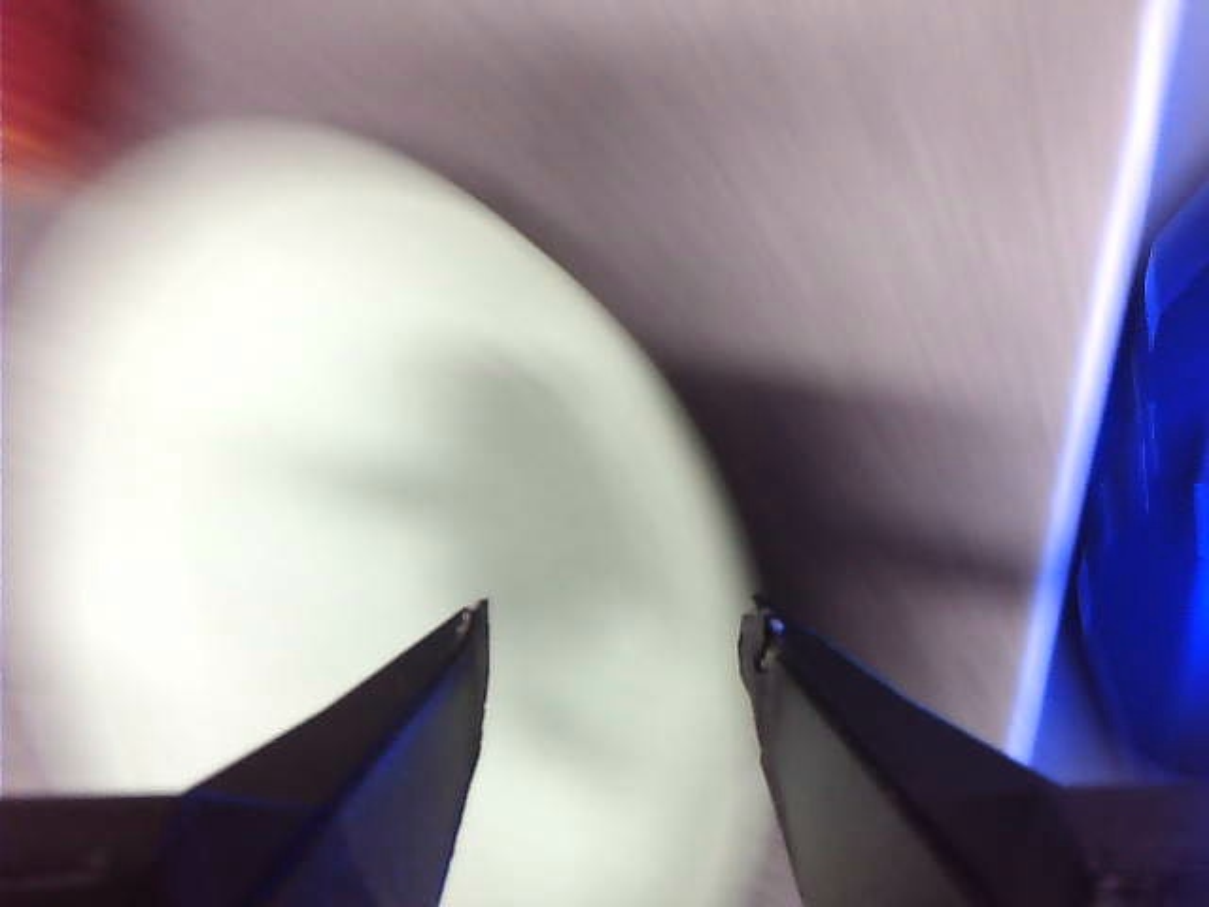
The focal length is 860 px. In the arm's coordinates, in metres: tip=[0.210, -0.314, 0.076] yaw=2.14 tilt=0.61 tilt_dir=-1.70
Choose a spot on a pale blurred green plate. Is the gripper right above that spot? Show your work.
Pale blurred green plate: at (342, 475)
Spot straight below the gripper: (618, 628)
Error right in the picture ≈ -0.104 m
Error up in the picture ≈ 0.025 m
Picture right, in the arm's axes = (cos(yaw), sin(yaw)) = (cos(2.14), sin(2.14)) = (-0.539, 0.842)
Picture up, in the arm's axes = (-sin(yaw), cos(yaw)) = (-0.842, -0.539)
Move = error right * picture right + error up * picture up = -0.104 * (-0.539, 0.842) + 0.025 * (-0.842, -0.539) = (0.035, -0.101) m
New position = tip + move = (0.210, -0.314) + (0.035, -0.101) = (0.245, -0.415) m
Length of the move = sqrt(0.035^2 + (-0.101)^2) = 0.107 m
Lined up (within 0.02 m)? 0.107 >= 0.02, so no
